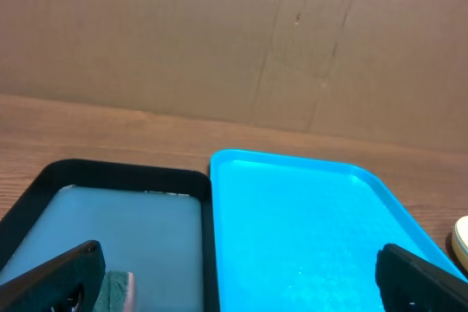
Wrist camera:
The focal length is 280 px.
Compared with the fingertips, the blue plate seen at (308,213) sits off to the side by 94mm to the right.
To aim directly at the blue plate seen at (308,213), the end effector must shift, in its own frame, down.
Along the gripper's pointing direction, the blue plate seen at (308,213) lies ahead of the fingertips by 253mm.
